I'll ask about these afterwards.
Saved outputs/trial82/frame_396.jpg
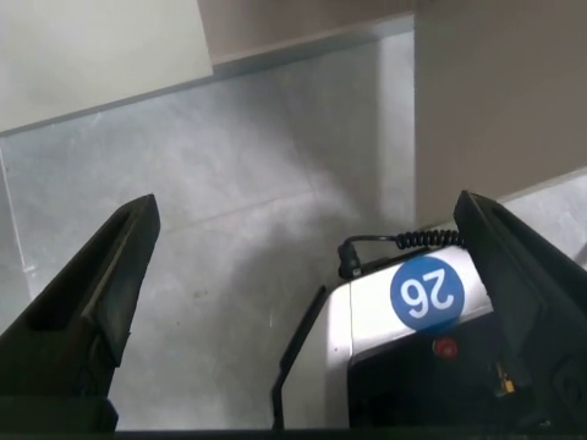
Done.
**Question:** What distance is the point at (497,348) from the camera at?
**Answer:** Maybe 0.471 m.

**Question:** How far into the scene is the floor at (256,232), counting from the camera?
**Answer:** Somewhere near 0.724 m.

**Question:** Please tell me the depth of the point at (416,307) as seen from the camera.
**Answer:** I'd estimate 0.476 m.

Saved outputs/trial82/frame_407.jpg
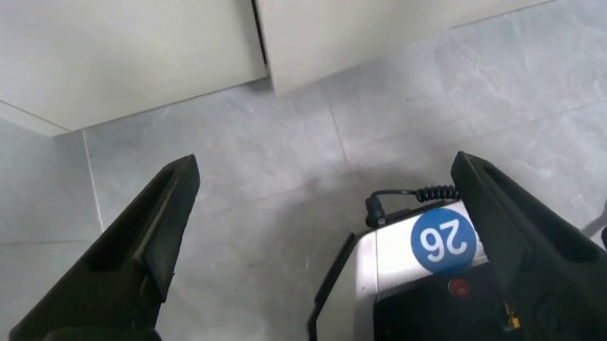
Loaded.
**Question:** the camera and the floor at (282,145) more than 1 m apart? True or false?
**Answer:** False.

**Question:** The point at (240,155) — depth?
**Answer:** Roughly 0.738 m.

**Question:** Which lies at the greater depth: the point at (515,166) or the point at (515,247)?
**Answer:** Farther: the point at (515,166)

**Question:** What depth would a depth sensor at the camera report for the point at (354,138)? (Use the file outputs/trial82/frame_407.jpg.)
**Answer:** I'd say 0.755 m.

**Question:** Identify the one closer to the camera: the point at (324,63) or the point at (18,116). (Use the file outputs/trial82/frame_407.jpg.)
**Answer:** The point at (18,116) is nearer.

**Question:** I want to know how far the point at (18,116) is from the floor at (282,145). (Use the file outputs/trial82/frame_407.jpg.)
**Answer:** Around 0.460 m, point to point.

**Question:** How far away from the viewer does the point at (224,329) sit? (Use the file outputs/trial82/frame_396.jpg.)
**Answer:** Its depth is about 0.687 m.

